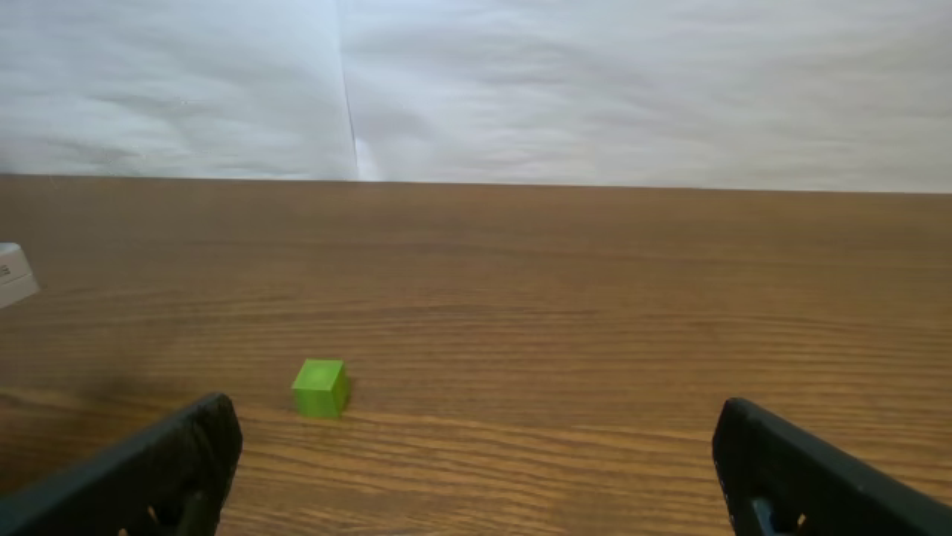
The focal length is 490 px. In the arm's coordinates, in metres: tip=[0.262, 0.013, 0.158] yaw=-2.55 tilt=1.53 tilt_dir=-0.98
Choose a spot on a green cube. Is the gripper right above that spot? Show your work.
Green cube: at (322, 386)
Where the gripper would land: below the image
Error right in the image ≈ -0.102 m
Error up in the image ≈ 0.154 m
Image right, in the arm's axes = (cos(yaw), sin(yaw)) = (cos(-2.55), sin(-2.55)) = (-0.830, -0.558)
Image up, in the arm's axes = (-sin(yaw), cos(yaw)) = (0.558, -0.830)
Move = error right × image right + error up × image up = -0.102 × (-0.830, -0.558) + 0.154 × (0.558, -0.830) = (0.171, -0.071) m
Target = tip + move = (0.262, 0.013) + (0.171, -0.071) = (0.433, -0.058) m
Length of the move = √(0.171² + (-0.071)²) = 0.185 m
Lined up (within 0.02 m)? 0.185 ≥ 0.02, so no
